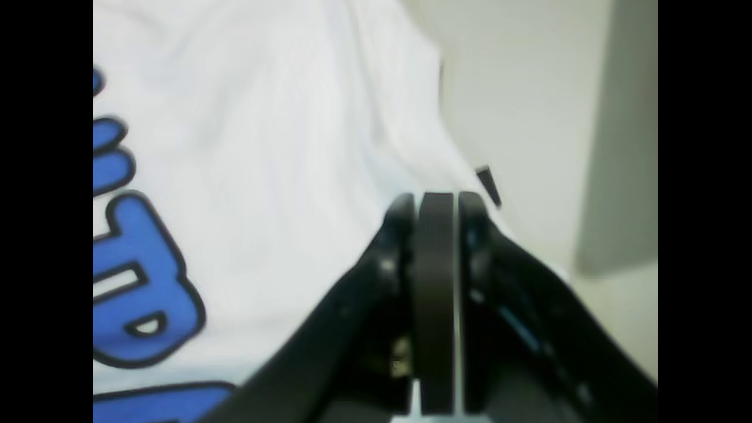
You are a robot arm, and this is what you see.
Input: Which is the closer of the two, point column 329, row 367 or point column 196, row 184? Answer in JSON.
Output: {"estimate": "point column 329, row 367"}
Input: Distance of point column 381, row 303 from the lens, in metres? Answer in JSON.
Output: {"estimate_m": 0.086}
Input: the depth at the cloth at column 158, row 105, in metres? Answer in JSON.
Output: {"estimate_m": 0.257}
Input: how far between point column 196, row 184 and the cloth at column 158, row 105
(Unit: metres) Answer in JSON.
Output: {"estimate_m": 0.041}
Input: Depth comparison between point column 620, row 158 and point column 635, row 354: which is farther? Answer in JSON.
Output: {"estimate": "point column 620, row 158"}
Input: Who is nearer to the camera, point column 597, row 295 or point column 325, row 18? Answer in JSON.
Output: {"estimate": "point column 597, row 295"}
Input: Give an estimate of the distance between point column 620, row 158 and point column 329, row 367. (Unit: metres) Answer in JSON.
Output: {"estimate_m": 0.214}
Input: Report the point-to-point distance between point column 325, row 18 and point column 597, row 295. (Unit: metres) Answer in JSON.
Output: {"estimate_m": 0.183}
